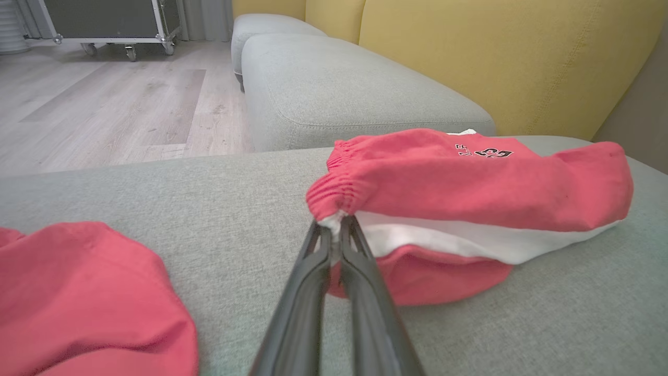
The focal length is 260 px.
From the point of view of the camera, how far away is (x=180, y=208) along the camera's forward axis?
0.19m

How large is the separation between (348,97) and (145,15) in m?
2.08

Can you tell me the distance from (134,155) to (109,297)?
100.4cm

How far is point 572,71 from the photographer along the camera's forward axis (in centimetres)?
52.7

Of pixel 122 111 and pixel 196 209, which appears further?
pixel 122 111

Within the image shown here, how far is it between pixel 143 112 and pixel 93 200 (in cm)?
127.2

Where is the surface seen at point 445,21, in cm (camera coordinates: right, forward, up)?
(35.6, 79.4, 56.8)

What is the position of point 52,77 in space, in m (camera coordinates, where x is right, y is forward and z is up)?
(-1.730, 1.456, 0.756)

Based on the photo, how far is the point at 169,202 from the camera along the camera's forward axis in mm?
199

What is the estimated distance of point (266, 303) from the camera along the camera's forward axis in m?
0.14

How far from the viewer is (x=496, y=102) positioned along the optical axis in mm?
661

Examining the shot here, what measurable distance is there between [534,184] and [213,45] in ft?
10.37

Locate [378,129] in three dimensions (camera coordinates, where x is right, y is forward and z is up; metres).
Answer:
(0.087, 0.502, 0.138)

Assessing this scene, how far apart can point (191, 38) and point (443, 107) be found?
316.6 cm

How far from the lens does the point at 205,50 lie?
231.8 cm

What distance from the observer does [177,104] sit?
4.207 ft

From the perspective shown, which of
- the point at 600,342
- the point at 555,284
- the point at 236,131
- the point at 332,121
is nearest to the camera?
the point at 600,342

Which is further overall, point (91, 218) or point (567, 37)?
point (567, 37)

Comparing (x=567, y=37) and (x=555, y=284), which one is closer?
(x=555, y=284)

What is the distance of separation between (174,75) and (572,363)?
6.946 ft

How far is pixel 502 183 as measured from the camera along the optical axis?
161 mm

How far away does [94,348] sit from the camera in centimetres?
10.0

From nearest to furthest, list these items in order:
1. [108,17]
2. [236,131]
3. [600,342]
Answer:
[600,342], [236,131], [108,17]
